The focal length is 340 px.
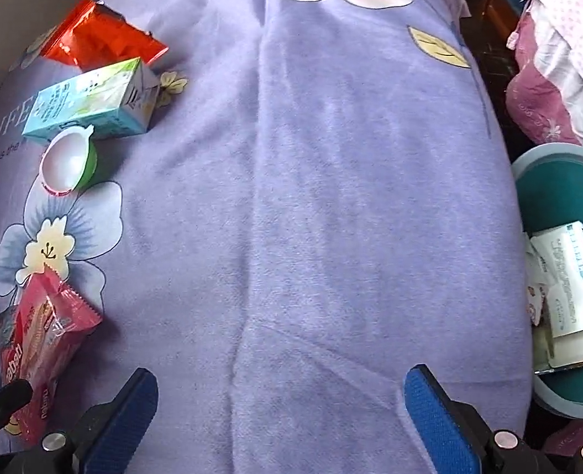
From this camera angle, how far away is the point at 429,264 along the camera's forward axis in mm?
165

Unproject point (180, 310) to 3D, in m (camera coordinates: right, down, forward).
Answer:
(-0.062, 0.040, 0.180)

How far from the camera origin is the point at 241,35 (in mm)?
244

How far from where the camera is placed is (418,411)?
9.6 centimetres

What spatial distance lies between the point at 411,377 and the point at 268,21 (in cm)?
27.3

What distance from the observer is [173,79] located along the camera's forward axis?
0.243m

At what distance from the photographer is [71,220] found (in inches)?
8.60

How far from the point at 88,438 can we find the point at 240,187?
0.158 m

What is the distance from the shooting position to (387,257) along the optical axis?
0.170 meters

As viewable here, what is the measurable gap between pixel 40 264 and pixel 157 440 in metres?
0.166

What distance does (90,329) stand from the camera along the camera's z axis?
0.174 meters

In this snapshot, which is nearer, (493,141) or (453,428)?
(453,428)

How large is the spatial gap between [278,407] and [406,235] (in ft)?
0.362

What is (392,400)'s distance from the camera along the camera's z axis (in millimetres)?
146

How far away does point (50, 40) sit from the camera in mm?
204

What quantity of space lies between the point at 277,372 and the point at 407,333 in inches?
2.68

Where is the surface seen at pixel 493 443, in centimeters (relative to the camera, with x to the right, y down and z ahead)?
(5.1, 4.9, 6.2)

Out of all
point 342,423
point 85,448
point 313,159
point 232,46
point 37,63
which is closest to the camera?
point 85,448

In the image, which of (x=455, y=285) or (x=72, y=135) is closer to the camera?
(x=455, y=285)

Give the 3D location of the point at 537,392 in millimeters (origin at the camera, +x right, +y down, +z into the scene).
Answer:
(175, 101, 173)

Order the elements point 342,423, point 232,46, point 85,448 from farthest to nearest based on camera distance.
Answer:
point 232,46, point 342,423, point 85,448

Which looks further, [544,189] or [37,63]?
[37,63]

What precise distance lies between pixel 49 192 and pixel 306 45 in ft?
0.731
